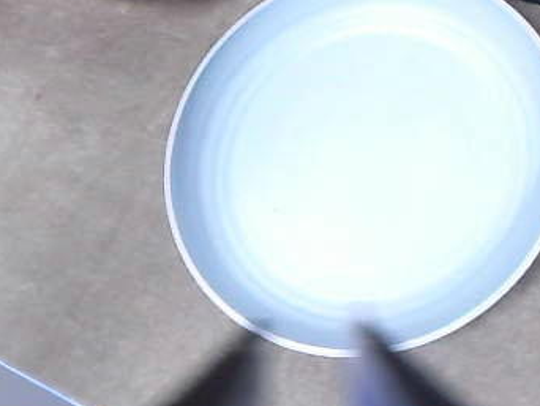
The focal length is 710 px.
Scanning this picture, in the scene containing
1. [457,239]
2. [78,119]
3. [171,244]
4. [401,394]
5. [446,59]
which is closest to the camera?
[401,394]

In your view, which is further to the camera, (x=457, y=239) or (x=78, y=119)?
(x=78, y=119)

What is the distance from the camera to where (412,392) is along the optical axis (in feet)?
0.33

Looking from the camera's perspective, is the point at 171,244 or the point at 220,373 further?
the point at 171,244

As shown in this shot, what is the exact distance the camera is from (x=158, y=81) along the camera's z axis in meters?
0.42

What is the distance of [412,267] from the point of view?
338 mm

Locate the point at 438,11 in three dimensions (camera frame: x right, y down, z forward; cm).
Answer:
(8.6, -9.8, 36.1)

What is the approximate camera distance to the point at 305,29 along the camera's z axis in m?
0.39

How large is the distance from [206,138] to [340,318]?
0.12 meters

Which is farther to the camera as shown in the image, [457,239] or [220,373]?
[457,239]

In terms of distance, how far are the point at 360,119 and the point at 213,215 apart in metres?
0.09

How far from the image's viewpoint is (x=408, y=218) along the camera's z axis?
1.133 ft

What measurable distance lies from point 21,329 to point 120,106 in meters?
0.14

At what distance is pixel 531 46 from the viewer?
0.32 m

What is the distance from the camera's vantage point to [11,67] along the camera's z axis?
0.46m

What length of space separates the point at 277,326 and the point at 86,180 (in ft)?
0.50

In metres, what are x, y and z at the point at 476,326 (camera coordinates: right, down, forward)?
(0.094, 0.056, 0.321)

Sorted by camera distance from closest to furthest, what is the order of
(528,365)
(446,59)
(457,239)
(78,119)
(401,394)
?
(401,394), (528,365), (457,239), (446,59), (78,119)

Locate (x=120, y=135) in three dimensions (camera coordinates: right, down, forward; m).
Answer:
(-0.087, -0.040, 0.421)

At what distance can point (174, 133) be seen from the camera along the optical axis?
37.6 centimetres

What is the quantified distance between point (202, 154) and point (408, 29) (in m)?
0.13

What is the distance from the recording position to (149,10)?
44.0 cm

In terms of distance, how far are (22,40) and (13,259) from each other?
14.6 cm
